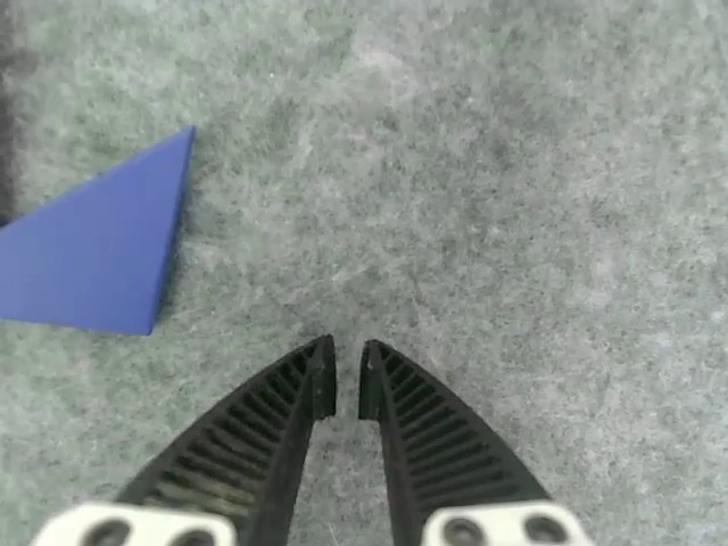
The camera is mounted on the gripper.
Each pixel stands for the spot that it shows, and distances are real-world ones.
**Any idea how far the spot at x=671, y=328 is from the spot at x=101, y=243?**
151 millimeters

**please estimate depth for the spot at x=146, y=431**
Roughly 122 millimeters from the viewpoint.

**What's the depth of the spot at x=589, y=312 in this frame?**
About 144 millimeters from the camera.

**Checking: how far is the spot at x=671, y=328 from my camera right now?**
It's 149 millimeters away.

